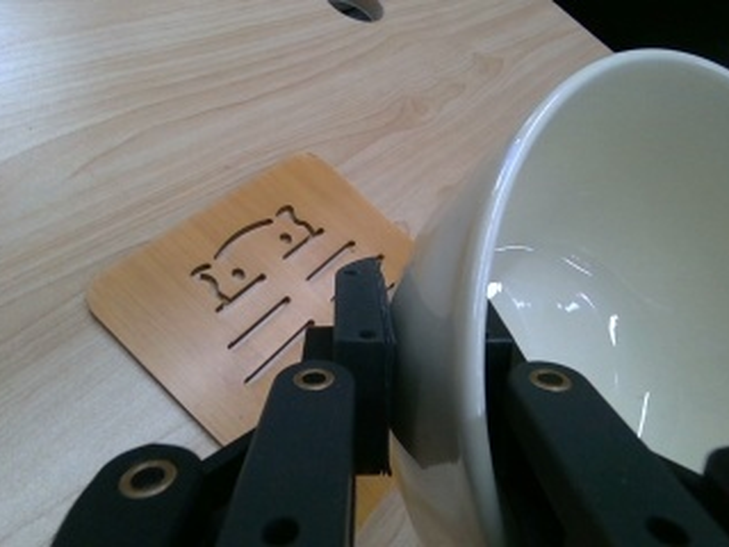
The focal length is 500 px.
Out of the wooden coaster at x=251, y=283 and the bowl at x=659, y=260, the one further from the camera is the wooden coaster.
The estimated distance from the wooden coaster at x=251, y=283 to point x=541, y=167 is 5.0 inches.
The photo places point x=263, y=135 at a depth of 10.6 inches.
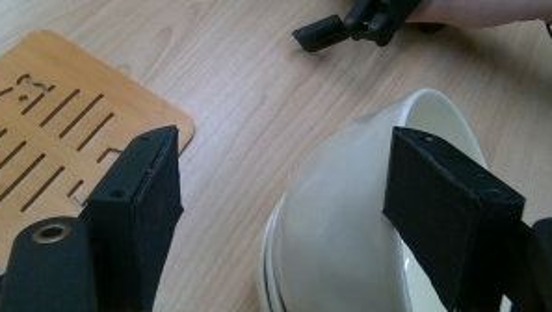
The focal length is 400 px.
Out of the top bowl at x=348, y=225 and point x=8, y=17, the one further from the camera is point x=8, y=17.
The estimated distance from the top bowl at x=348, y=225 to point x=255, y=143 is 6.8 inches.
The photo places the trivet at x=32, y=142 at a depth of 9.5 inches.
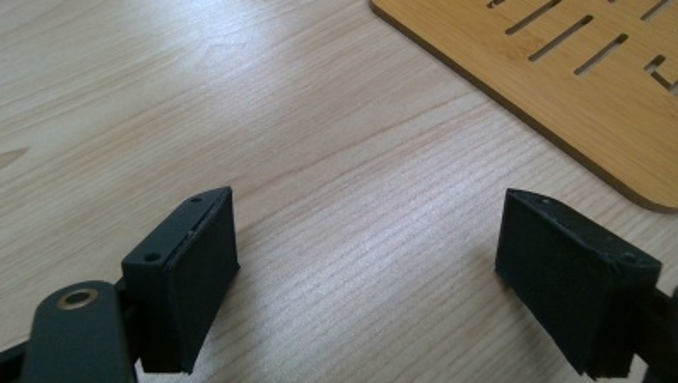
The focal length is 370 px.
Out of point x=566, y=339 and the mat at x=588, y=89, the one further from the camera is the mat at x=588, y=89.
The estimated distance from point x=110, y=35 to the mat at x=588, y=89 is 7.2 inches.
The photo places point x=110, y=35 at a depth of 5.8 inches.
